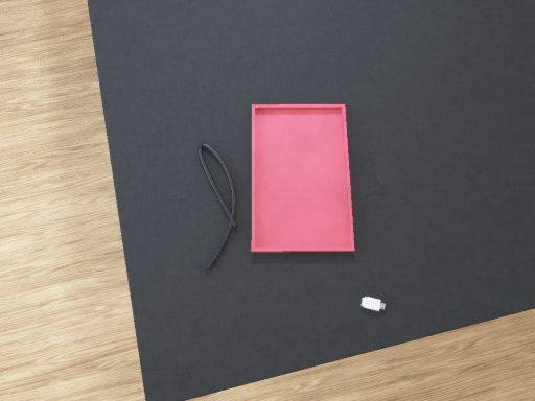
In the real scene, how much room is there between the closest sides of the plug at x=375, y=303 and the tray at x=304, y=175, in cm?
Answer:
6 cm
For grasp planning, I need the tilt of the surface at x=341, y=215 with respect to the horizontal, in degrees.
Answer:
0°
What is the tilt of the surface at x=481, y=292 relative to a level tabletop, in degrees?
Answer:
0°
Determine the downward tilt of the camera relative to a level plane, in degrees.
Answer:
75°
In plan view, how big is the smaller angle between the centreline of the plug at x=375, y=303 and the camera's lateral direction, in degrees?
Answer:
13°
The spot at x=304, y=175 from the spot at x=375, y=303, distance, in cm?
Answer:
20 cm
